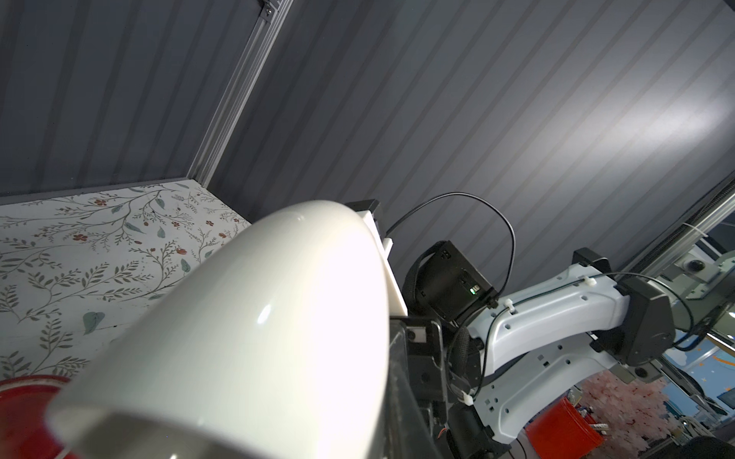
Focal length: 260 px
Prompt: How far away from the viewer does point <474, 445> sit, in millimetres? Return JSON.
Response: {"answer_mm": 385}

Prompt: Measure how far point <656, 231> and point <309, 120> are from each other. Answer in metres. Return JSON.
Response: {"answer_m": 0.848}

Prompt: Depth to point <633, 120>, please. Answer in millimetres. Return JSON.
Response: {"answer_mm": 544}

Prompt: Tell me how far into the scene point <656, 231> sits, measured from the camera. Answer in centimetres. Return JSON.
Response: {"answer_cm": 58.9}

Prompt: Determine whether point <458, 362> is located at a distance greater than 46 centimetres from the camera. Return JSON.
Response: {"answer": false}

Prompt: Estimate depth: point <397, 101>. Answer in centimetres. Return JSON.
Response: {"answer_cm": 59.8}

